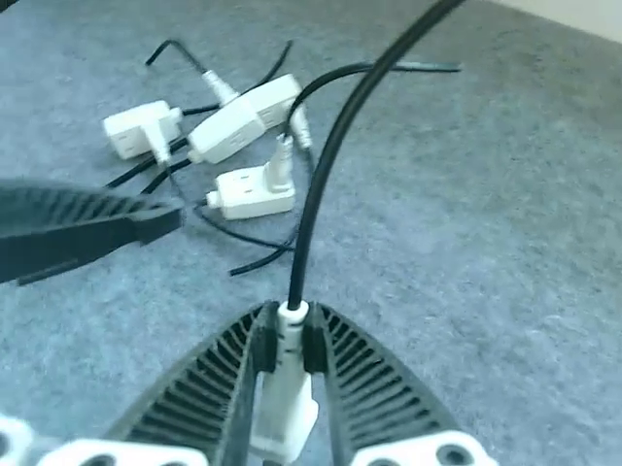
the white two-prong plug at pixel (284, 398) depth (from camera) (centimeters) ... 13.1
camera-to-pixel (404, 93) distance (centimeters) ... 35.5
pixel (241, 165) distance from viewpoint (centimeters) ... 33.1
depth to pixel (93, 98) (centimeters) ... 38.8
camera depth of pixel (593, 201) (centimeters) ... 28.8
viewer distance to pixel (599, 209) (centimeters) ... 28.5
